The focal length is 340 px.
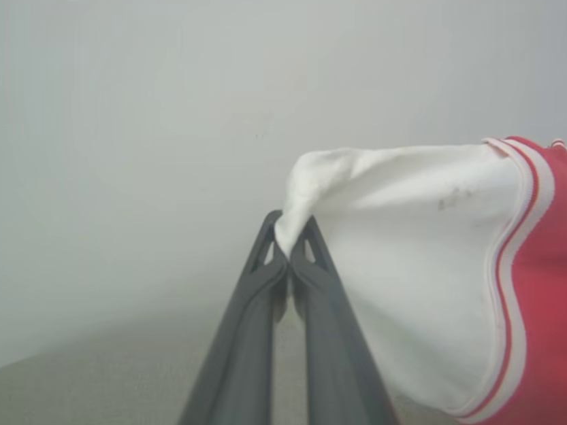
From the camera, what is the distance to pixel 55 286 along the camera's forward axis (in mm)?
582

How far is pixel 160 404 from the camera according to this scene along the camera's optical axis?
394 millimetres

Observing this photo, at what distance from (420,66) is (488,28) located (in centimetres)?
14.9

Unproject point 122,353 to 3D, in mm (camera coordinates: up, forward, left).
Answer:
(-197, 481, 223)

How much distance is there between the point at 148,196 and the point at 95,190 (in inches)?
3.09

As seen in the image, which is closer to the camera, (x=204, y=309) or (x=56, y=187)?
(x=56, y=187)

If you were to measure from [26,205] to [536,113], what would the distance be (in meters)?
0.937

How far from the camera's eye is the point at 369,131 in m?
0.578

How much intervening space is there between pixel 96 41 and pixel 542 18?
0.762m

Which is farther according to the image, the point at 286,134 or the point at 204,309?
the point at 204,309

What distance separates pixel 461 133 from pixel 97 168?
642 millimetres

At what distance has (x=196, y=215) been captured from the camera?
580 millimetres

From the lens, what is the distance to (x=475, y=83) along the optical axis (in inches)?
22.89

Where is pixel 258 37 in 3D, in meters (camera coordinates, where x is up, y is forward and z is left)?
(0.266, 0.492, 0.039)

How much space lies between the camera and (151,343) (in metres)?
0.498

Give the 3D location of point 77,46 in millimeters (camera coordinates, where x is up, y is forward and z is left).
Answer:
(230, 458, 286)

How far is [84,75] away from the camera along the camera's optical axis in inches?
18.62

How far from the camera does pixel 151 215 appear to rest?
0.566 meters

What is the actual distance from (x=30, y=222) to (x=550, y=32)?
38.40 inches

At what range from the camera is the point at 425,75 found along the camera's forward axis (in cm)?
55.9
